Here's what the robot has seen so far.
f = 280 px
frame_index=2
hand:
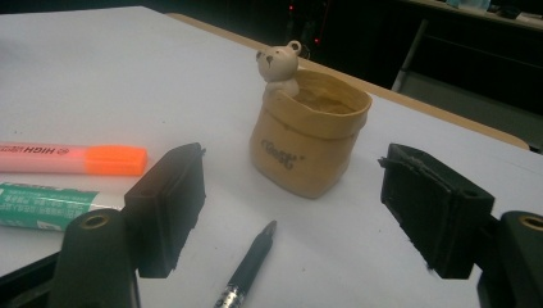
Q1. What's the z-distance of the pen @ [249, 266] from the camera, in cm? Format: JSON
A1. {"result_cm": 16.4}

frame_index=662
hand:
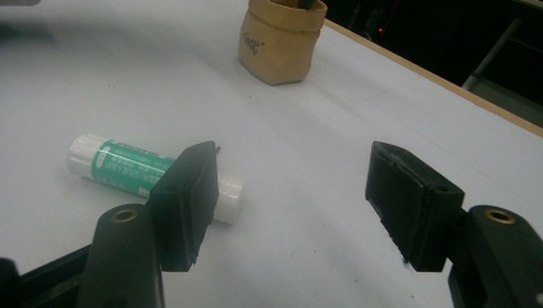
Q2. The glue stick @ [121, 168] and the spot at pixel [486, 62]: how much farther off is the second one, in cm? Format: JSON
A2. {"result_cm": 117.8}

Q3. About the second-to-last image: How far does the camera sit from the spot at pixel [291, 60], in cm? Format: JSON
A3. {"result_cm": 18.7}

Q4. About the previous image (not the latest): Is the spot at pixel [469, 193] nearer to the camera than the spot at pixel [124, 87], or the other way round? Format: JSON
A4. {"result": "spot at pixel [469, 193]"}

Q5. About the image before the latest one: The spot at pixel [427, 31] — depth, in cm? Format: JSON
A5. {"result_cm": 140.1}

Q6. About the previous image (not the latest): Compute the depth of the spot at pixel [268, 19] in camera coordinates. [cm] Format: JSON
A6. {"result_cm": 153.2}

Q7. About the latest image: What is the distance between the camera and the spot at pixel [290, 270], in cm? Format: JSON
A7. {"result_cm": 14.8}

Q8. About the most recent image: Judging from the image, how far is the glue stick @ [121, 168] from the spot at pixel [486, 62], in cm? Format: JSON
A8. {"result_cm": 168.2}

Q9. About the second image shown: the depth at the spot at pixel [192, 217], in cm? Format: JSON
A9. {"result_cm": 7.4}

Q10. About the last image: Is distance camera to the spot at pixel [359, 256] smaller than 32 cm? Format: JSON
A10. {"result": true}

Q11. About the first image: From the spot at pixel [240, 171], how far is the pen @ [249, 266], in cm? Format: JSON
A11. {"result_cm": 9.1}

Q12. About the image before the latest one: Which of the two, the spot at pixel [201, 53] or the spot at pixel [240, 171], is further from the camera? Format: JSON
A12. {"result": "spot at pixel [201, 53]"}

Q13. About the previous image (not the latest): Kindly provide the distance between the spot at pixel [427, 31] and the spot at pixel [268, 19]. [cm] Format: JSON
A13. {"result_cm": 82.5}

